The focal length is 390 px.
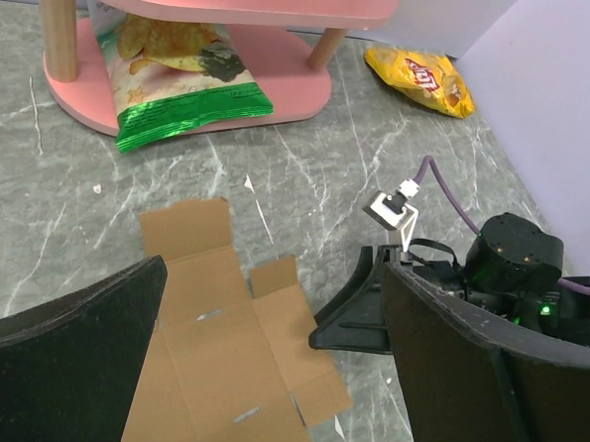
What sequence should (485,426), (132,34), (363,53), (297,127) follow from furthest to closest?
(363,53)
(297,127)
(132,34)
(485,426)

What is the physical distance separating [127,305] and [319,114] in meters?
0.546

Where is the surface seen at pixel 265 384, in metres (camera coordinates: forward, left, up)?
(0.399, 0.031, -0.169)

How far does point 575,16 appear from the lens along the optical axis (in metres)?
0.720

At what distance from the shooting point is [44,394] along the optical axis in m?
0.076

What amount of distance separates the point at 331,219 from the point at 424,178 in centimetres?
22.4

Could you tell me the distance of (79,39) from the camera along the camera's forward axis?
1.446 ft

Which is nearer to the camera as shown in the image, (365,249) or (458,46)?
(365,249)

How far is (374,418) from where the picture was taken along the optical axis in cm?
43.4

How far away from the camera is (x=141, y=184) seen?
1.425 ft

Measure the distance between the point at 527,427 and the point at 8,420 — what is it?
0.089 meters

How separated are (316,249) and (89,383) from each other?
1.360 ft

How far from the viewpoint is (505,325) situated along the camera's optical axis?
89 millimetres

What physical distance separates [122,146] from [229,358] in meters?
0.248

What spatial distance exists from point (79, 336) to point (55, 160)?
15.27 inches

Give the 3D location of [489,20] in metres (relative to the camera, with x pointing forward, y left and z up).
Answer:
(0.830, -0.414, 0.428)

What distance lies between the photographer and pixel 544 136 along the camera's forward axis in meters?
0.791

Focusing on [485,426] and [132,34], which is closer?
[485,426]

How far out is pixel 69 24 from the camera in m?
0.360

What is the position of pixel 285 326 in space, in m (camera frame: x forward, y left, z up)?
(0.435, 0.011, -0.119)

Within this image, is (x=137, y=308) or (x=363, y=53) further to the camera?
(x=363, y=53)

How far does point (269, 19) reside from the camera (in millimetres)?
364

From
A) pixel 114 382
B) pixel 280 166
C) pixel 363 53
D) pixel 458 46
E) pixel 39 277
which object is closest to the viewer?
pixel 114 382
